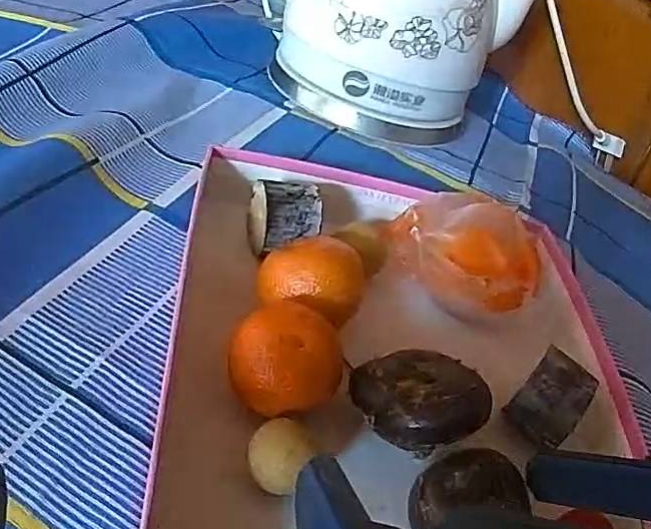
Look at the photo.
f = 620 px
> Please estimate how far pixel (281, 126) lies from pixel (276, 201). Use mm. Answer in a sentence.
The distance from pixel (281, 126) to pixel (276, 201) is 138 mm.
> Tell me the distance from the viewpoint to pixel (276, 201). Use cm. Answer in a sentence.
Pixel (276, 201) lies at roughly 26.0 cm from the camera.
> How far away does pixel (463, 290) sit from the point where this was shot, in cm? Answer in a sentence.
From the viewpoint of this photo, pixel (463, 290) is 25.2 cm away.
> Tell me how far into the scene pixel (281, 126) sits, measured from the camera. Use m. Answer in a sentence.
Looking through the camera, pixel (281, 126) is about 0.384 m away.
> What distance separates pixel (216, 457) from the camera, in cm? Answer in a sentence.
Pixel (216, 457) has a depth from the camera of 19.0 cm.
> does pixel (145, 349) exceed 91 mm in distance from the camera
Yes.
